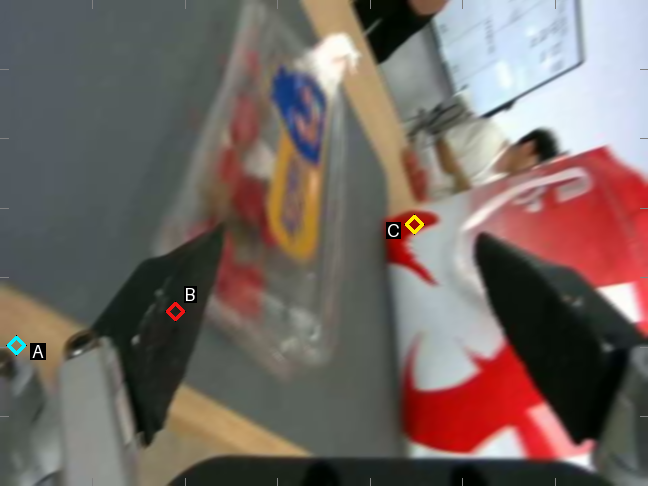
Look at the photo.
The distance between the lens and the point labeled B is 9.0 cm.
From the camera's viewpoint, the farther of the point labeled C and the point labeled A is the point labeled C.
